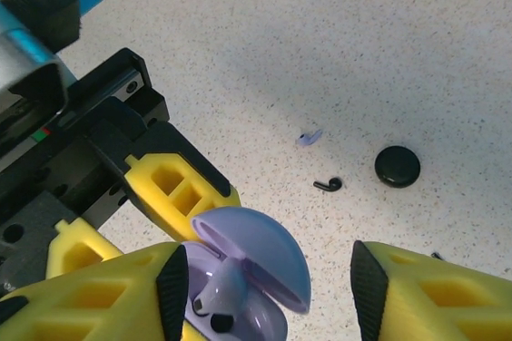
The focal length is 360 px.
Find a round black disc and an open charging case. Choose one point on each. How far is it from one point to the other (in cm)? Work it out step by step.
Round black disc: pixel (398, 166), depth ≈ 39.5 cm
Open charging case: pixel (253, 255), depth ≈ 10.9 cm
Difference across the image ≈ 15.3 cm
Depth difference = 39.5 - 10.9 = 28.6 cm
Total distance = sqrt(difference across the image^2 + depth difference^2) = sqrt(15.3^2 + 28.6^2) = 32.4 cm
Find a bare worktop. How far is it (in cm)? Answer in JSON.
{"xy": [335, 14], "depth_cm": 52.7}
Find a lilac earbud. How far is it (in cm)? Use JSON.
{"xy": [309, 136], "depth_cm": 45.1}
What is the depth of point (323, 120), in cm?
45.7
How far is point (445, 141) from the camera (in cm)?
41.6
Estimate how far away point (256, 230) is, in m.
0.113
